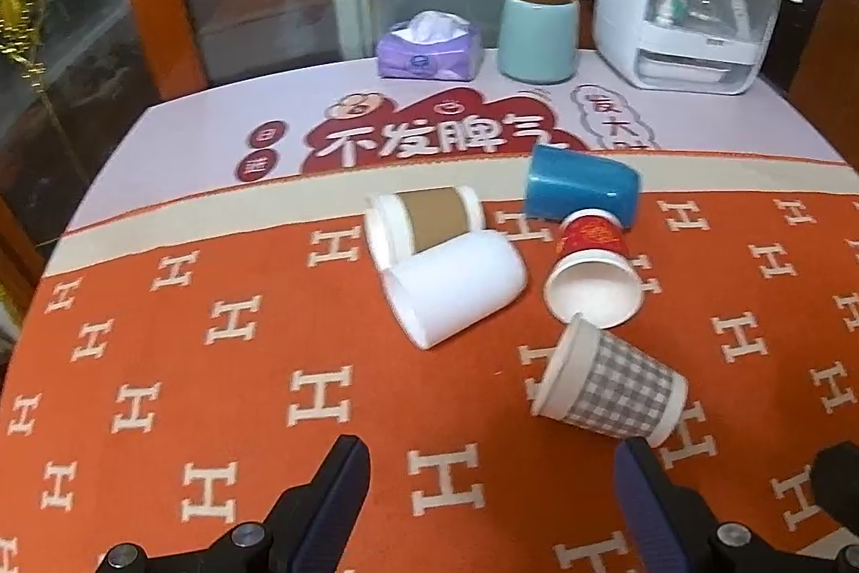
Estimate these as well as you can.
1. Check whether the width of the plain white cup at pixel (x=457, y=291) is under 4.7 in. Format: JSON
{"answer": true}
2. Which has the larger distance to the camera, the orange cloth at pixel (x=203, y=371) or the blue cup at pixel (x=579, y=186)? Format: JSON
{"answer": "blue cup"}
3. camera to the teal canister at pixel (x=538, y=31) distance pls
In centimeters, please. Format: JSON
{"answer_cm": 53.4}
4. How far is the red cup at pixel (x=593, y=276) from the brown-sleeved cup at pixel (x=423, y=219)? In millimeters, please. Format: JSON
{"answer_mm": 137}
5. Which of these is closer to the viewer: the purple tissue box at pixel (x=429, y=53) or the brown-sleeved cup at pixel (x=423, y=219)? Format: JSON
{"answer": "brown-sleeved cup"}
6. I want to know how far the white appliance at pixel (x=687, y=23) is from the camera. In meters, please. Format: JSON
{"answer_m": 0.526}
